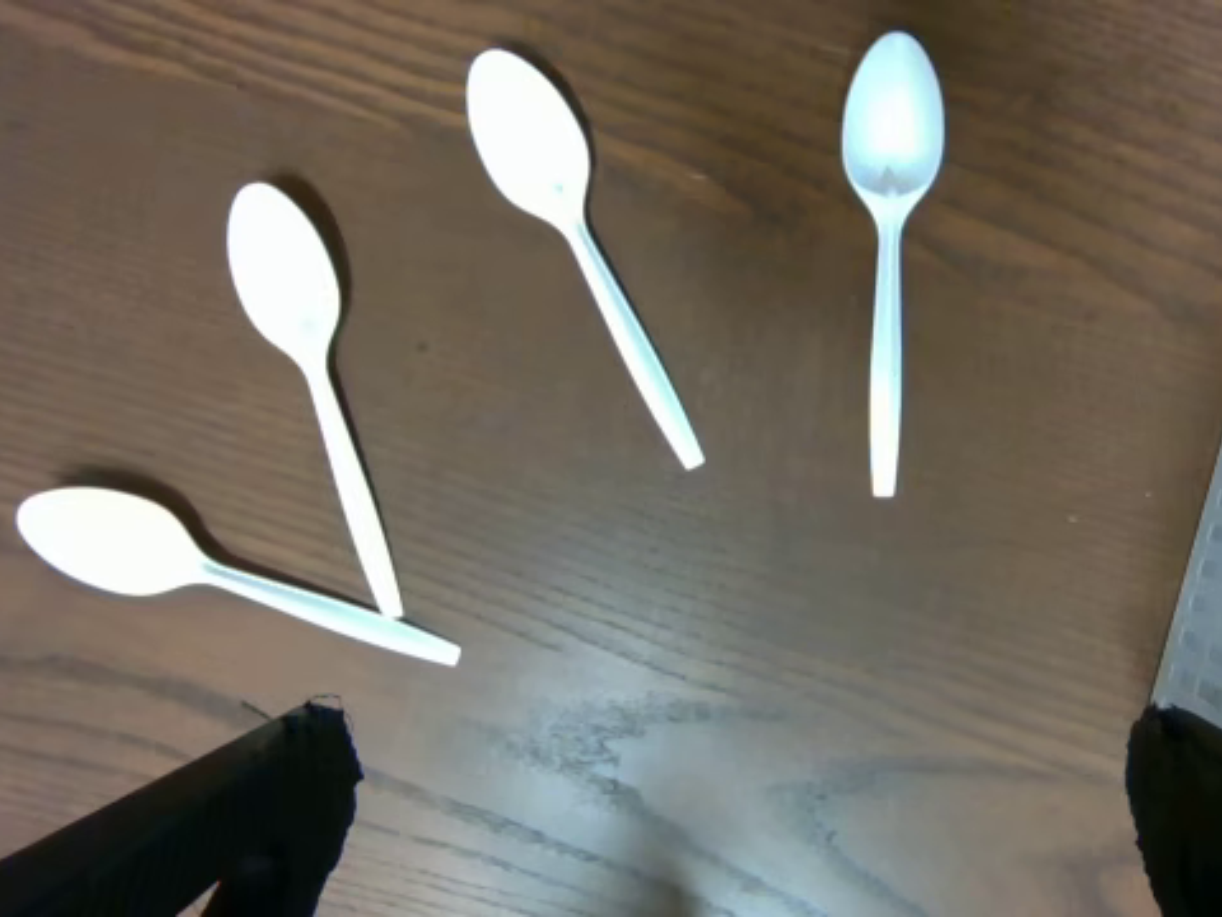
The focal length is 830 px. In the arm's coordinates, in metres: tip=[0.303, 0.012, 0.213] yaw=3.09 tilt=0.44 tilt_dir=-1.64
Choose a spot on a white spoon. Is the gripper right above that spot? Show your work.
White spoon: at (281, 268)
Spot straight below the gripper: (723, 540)
Gap right in the image: about -0.166 m
Gap up in the image: about 0.100 m
Image right, in the arm's axes = (cos(yaw), sin(yaw)) = (cos(3.09), sin(3.09)) = (-0.999, 0.052)
Image up, in the arm's axes = (-sin(yaw), cos(yaw)) = (-0.052, -0.999)
Move = gap right * image right + gap up * image up = -0.166 * (-0.999, 0.052) + 0.100 * (-0.052, -0.999) = (0.161, -0.109) m
Goal = tip + move = (0.303, 0.012) + (0.161, -0.109) = (0.464, -0.097) m
Length of the move = sqrt(0.161^2 + (-0.109)^2) = 0.194 m
Lined up (within 0.02 m)? 0.194 >= 0.02, so no
